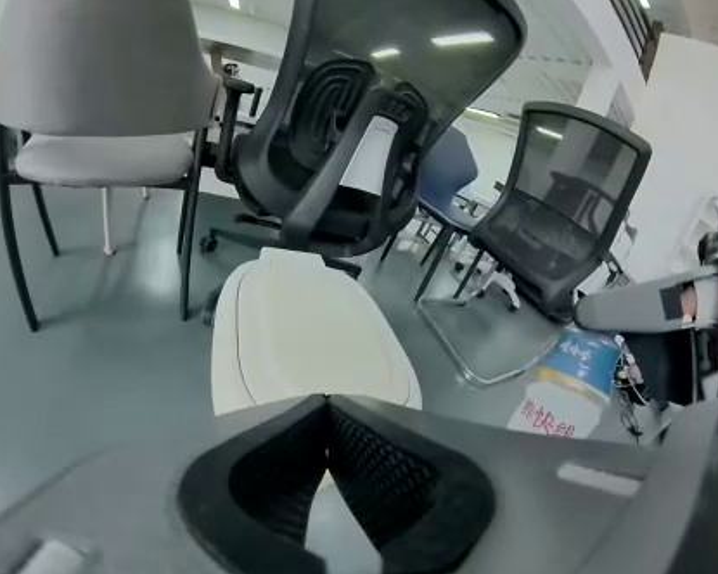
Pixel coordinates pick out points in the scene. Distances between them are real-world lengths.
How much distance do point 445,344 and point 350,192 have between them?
2.565ft

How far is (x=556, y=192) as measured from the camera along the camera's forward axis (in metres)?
0.788

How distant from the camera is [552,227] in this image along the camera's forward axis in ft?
2.704

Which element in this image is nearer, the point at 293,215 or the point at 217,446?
the point at 217,446

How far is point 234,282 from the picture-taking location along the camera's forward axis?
0.310 m

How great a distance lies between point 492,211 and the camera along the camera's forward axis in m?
1.043

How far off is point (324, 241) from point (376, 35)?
465 mm

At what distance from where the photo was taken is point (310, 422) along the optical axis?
0.091 meters

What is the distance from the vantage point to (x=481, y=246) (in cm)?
103.5

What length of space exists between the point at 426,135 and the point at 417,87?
0.430 feet

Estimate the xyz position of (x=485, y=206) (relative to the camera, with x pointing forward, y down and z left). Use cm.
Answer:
(237.9, -75.8, -123.7)

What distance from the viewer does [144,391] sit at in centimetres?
47.0

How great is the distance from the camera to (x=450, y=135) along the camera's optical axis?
4.193 feet

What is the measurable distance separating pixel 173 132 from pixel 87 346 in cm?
57.8

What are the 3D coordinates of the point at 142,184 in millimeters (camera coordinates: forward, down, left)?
(411, -213, 449)

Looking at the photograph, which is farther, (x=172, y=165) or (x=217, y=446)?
(x=172, y=165)

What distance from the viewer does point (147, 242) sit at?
821mm

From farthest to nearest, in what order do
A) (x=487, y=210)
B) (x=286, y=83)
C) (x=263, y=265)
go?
(x=487, y=210)
(x=286, y=83)
(x=263, y=265)

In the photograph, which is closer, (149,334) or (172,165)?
(172,165)

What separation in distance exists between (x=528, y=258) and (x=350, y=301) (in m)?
0.824

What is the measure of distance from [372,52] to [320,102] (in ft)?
0.488

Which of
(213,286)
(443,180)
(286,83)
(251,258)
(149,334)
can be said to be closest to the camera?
(286,83)

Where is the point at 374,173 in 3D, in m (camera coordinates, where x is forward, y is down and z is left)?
(0.527, -0.240, -0.037)
